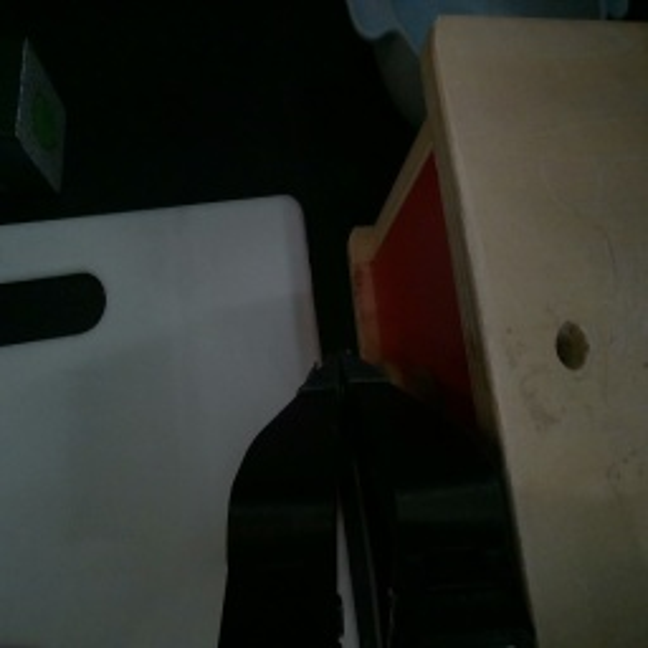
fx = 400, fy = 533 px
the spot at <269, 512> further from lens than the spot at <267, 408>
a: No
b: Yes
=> a
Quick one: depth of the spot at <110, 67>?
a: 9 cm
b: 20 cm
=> b
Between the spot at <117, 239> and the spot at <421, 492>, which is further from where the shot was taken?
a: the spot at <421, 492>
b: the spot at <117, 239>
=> b
